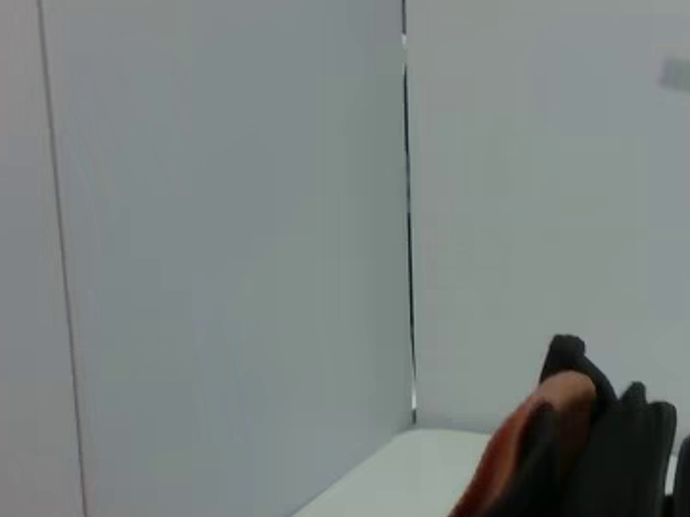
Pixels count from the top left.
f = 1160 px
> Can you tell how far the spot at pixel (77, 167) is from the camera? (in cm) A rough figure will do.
57
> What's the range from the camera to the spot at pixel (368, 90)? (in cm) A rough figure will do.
85
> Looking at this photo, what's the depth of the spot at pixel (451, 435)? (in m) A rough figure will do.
0.94
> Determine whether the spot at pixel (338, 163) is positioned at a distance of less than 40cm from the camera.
nope
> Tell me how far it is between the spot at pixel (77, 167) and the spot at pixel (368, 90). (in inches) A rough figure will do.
13
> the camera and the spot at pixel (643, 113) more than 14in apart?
yep
